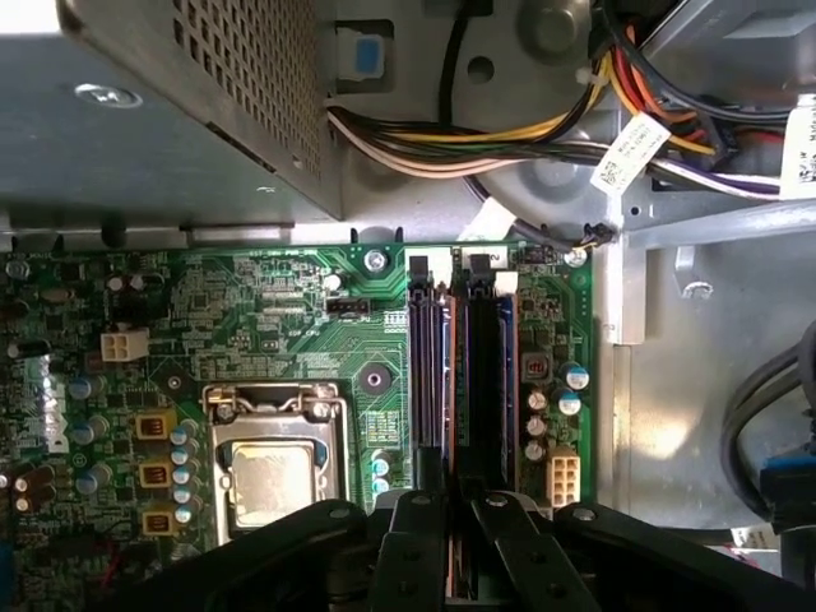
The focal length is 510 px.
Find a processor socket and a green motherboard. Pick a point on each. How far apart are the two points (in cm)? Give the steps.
Processor socket: pixel (278, 449), depth ~ 18.4 cm
Green motherboard: pixel (194, 394), depth ~ 18.8 cm
Gap across the image ~ 3.8 cm
Depth gap = 18.8 - 18.4 = 0.4 cm
Distance = sqrt(gap across the image**2 + depth gap**2) = sqrt(3.8**2 + 0.4**2) = 3.8 cm
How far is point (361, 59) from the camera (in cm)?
18.6
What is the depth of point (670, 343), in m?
0.20
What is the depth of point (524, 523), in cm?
10.6
